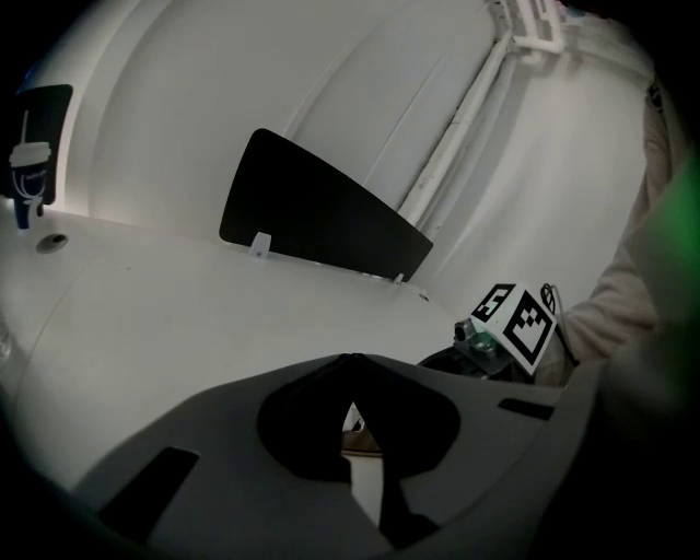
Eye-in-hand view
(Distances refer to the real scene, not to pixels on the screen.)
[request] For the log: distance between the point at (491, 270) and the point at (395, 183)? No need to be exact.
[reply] About 29 in.
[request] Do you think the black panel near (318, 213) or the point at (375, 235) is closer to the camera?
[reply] The black panel near (318, 213).
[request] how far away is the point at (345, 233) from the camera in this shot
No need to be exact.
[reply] About 18 in.
